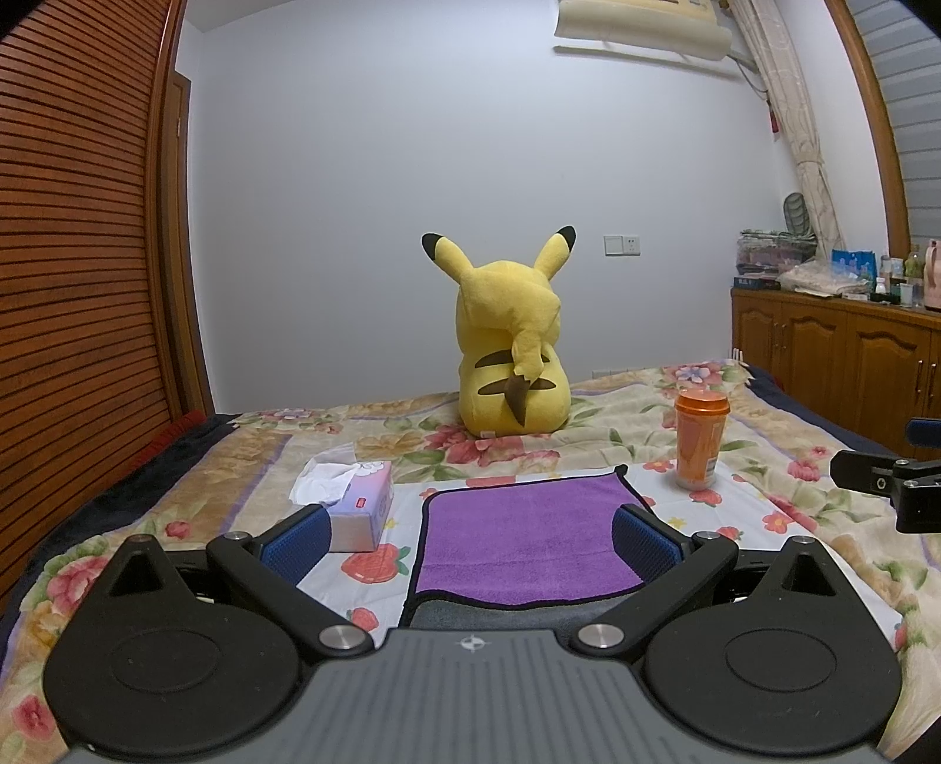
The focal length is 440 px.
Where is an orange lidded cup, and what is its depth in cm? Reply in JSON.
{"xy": [700, 438], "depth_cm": 55.4}
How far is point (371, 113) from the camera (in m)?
1.59
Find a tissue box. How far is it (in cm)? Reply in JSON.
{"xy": [359, 506], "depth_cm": 50.2}
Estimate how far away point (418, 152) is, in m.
1.67
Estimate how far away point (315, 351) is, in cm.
188.8
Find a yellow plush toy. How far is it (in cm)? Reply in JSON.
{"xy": [512, 347], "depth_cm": 88.1}
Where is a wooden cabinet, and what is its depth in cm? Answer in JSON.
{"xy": [836, 347], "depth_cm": 119.9}
